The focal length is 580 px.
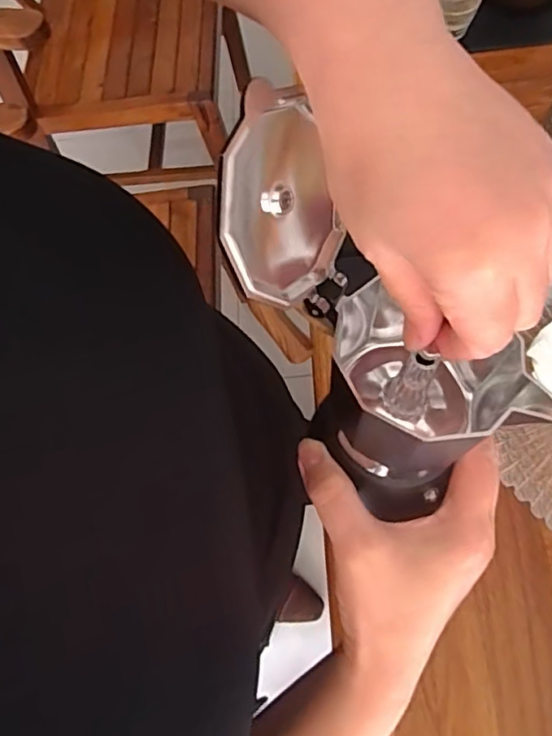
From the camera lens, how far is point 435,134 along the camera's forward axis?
0.170 m

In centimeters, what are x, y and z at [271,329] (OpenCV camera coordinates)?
(-0.1, -2.1, 28.9)

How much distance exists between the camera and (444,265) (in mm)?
177

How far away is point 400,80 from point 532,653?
1.489ft

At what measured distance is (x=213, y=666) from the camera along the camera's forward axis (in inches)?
11.02

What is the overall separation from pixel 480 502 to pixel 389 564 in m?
0.055

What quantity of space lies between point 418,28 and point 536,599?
0.450m

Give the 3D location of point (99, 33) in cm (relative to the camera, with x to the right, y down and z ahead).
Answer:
(-38.0, -73.1, 120.1)

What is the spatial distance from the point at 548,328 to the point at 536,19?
0.590m

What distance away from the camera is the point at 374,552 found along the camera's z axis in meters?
0.282

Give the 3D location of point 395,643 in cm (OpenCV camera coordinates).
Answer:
(5.9, 12.9, 29.2)

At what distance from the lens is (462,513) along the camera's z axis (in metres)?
0.288

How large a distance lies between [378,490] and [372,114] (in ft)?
0.646

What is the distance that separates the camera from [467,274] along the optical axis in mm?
177

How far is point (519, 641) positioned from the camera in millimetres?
467

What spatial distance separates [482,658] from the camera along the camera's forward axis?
465 mm

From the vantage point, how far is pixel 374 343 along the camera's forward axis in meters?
0.305

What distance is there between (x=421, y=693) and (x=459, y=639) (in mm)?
48
